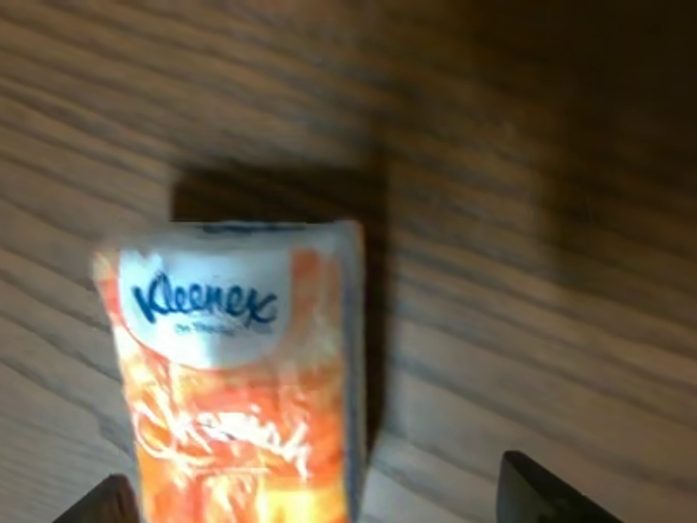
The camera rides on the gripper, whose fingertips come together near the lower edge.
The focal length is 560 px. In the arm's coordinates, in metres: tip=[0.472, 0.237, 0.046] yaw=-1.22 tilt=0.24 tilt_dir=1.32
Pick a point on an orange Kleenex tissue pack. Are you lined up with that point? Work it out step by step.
Orange Kleenex tissue pack: pixel (238, 387)
Where the gripper would land: (320, 450)
Offset right in the image ≈ -0.015 m
Offset up in the image ≈ 0.013 m
Image right, in the arm's axes = (cos(yaw), sin(yaw)) = (cos(-1.22), sin(-1.22)) = (0.344, -0.939)
Image up, in the arm's axes = (-sin(yaw), cos(yaw)) = (0.939, 0.344)
Move = offset right × image right + offset up × image up = -0.015 × (0.344, -0.939) + 0.013 × (0.939, 0.344) = (0.007, 0.019) m
New position = tip + move = (0.472, 0.237) + (0.007, 0.019) = (0.479, 0.256) m
Distance to move = √(0.007² + 0.019²) = 0.02025 m
Lined up (within 0.02 m)? 0.02025 ≥ 0.02, so no
